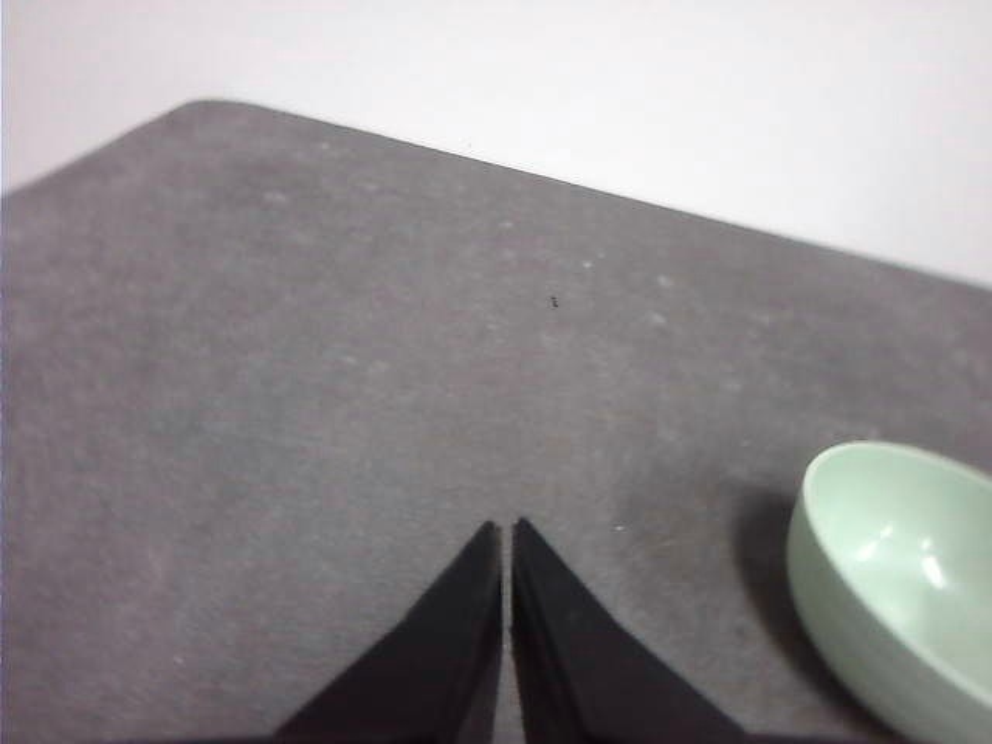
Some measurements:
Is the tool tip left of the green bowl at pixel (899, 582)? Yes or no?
yes
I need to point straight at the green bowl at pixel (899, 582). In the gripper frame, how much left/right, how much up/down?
right by 17 cm / down by 12 cm
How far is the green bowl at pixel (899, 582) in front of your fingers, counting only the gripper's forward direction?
15 cm
